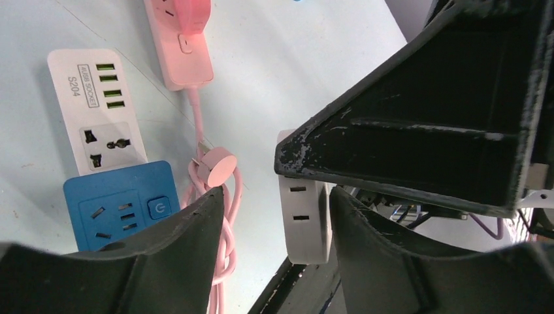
lens-to-point (38, 203) distance:
218 millimetres.
point (498, 191) range from camera:
85 millimetres.
point (0, 112) range from camera:
211 millimetres.
distance from camera to point (135, 38):
268 millimetres.
depth reading for point (118, 79):
230 millimetres.
